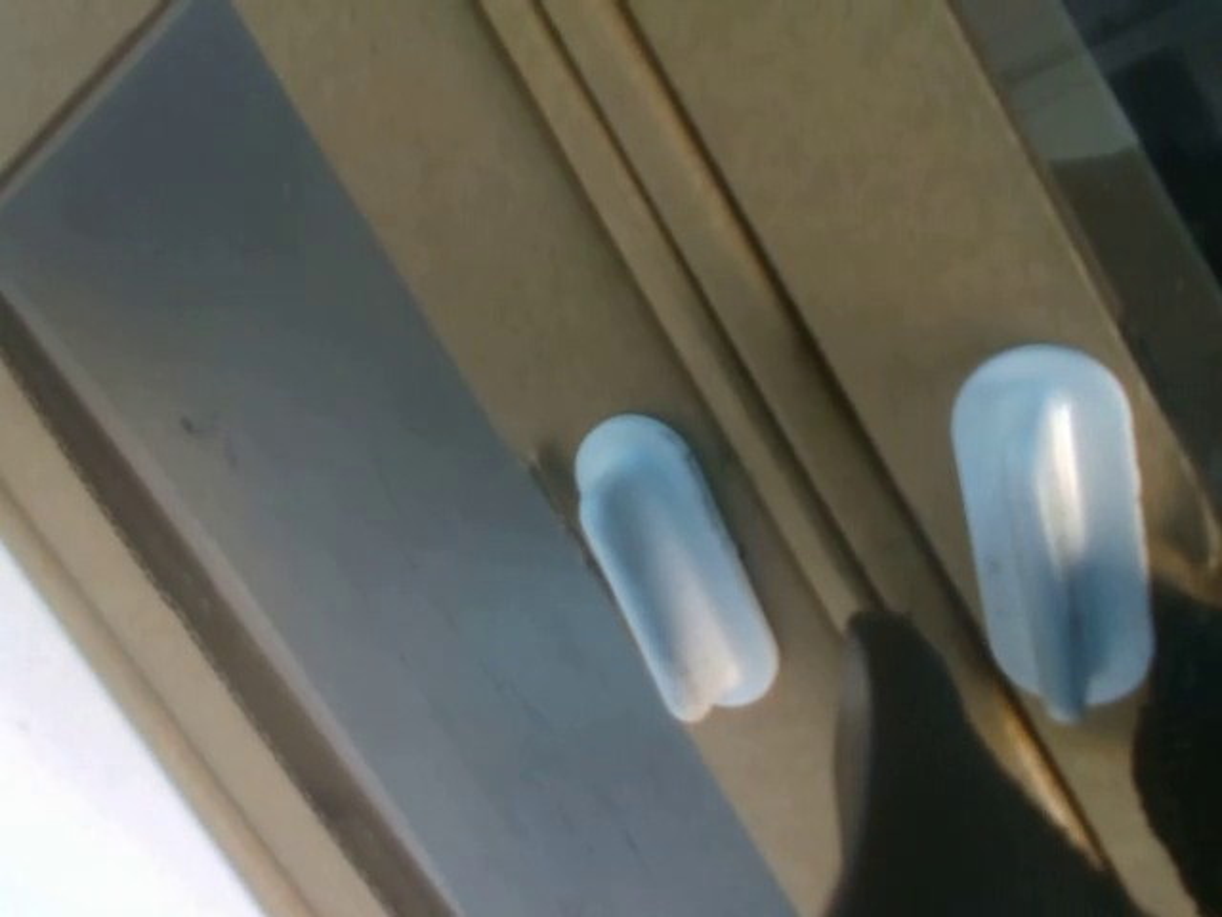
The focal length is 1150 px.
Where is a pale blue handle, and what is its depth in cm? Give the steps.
Location: (1053, 516)
Endpoints: (1026, 347), (1092, 705)
Apparent size = √((1092 - 1026)² + (705 - 347)²) = 364 px
Actual size ≈ 3.7 cm
Depth = focal length × actual size / apparent size = 1150 × 3.7 / 364 = 11.7 cm
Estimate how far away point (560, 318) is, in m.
0.126
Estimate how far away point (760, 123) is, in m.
0.108
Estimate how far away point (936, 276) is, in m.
0.107
